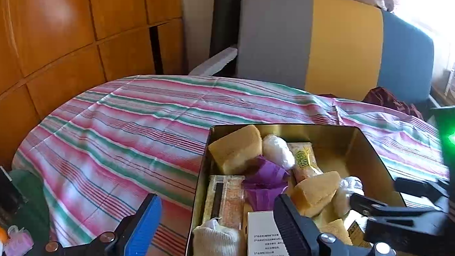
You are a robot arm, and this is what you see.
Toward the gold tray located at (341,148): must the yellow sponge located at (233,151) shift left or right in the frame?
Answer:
Right.
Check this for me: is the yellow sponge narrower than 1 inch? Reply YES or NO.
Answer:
NO.
